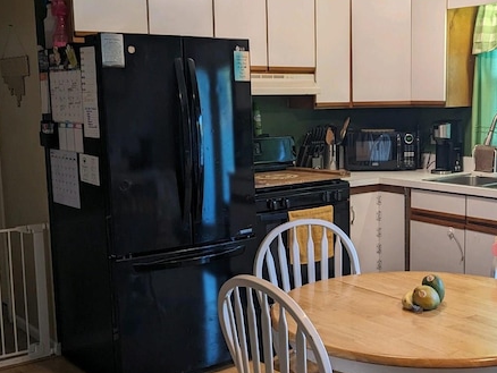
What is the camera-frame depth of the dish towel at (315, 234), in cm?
432.0
